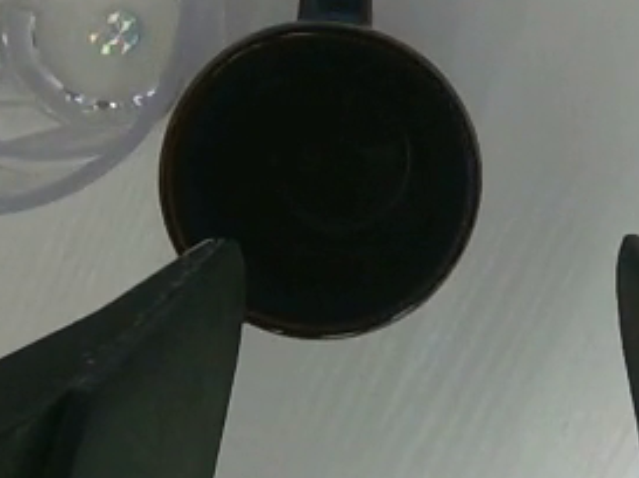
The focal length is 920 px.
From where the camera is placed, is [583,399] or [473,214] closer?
[473,214]

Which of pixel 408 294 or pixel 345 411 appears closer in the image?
pixel 408 294

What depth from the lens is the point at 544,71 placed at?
251mm

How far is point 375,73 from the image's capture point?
19.6cm

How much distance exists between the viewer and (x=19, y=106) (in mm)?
264

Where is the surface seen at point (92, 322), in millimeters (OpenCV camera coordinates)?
(-26, 9, 112)

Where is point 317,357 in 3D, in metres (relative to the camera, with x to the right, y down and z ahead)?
(0.000, 0.033, 0.267)

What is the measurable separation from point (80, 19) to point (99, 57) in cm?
1.2

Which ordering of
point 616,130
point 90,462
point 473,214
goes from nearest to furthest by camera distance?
point 90,462 → point 473,214 → point 616,130

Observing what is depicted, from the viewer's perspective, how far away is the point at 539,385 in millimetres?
264

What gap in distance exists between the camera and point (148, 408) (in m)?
0.107

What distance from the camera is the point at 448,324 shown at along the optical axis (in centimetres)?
26.3

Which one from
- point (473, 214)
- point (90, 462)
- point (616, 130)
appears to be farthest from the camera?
point (616, 130)

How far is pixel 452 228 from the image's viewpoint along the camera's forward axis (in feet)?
0.608

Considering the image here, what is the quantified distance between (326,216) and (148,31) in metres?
0.072

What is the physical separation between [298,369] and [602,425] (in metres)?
0.089

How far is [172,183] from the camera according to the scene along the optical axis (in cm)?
18.7

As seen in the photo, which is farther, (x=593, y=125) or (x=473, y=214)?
(x=593, y=125)

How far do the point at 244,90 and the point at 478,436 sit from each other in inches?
5.00

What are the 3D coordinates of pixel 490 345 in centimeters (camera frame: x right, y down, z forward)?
(4.9, 3.0, 26.3)

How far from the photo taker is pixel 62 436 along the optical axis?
8.5cm

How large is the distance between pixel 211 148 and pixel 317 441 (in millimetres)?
103

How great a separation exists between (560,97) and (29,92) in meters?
0.150
